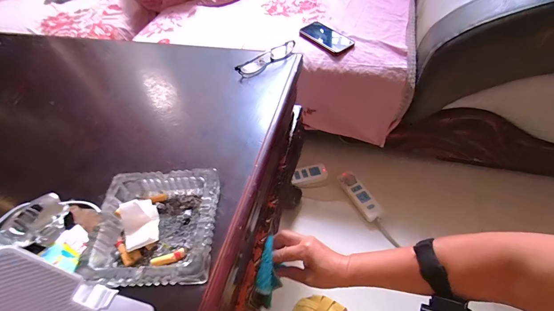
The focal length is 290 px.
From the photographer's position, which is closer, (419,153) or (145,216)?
(145,216)

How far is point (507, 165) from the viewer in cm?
93.4

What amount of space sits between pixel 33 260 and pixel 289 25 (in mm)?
885

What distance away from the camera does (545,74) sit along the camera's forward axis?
0.673 metres

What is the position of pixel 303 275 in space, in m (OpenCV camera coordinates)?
(0.038, 0.178, 0.424)

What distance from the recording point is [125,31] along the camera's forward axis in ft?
3.719

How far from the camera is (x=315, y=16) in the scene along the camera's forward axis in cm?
94.0

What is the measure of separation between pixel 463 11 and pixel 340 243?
0.683 metres

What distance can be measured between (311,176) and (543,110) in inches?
25.51

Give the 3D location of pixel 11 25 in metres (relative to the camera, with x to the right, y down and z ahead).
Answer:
(-1.032, -0.507, 1.115)

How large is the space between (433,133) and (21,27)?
152.2 centimetres

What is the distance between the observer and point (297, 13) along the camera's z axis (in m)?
0.976

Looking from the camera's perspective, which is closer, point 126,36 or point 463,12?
point 463,12

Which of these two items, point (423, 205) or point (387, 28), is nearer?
point (387, 28)

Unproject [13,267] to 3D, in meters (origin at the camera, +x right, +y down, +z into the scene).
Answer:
(-0.183, 0.077, 0.199)

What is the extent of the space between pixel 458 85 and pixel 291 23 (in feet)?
1.729

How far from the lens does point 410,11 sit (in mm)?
967

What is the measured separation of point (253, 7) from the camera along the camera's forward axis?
1.028 metres

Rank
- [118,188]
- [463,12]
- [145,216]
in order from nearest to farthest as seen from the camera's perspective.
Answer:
[145,216]
[118,188]
[463,12]

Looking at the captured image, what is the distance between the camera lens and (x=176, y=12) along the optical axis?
110.4 centimetres

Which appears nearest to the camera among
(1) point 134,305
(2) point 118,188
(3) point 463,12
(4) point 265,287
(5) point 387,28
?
(1) point 134,305

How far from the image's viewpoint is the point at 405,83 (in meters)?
0.772

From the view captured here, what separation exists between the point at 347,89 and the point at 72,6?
1.177 m
